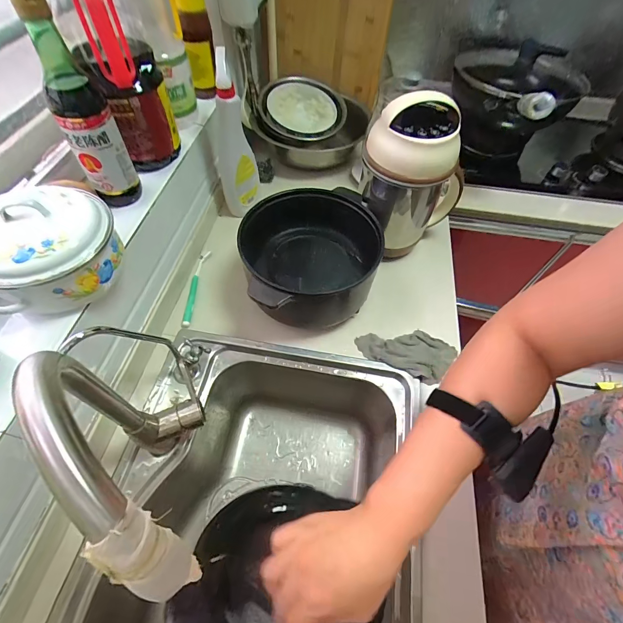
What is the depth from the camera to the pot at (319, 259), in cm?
60.6
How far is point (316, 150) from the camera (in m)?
0.88
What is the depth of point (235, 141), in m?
0.65
